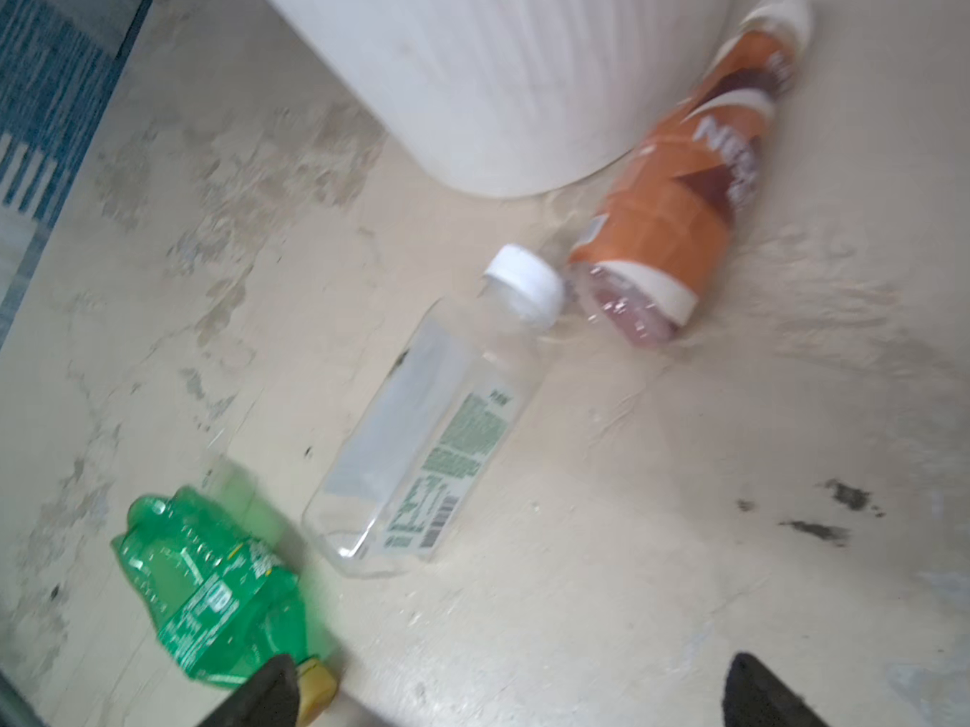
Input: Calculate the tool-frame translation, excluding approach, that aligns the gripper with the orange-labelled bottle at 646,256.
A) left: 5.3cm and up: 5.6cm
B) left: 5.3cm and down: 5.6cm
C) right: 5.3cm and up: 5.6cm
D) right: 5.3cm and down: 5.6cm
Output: C
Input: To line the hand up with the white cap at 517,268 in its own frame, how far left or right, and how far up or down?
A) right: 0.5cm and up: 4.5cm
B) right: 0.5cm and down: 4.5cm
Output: A
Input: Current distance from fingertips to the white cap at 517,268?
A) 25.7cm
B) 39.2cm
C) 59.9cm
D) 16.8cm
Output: D
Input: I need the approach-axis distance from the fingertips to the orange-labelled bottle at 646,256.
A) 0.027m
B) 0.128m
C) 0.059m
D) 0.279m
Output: B
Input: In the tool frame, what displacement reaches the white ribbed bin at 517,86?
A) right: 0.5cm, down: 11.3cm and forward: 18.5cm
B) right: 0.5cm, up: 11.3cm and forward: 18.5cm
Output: B
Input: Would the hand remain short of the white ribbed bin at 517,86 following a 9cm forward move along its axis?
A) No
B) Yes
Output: B
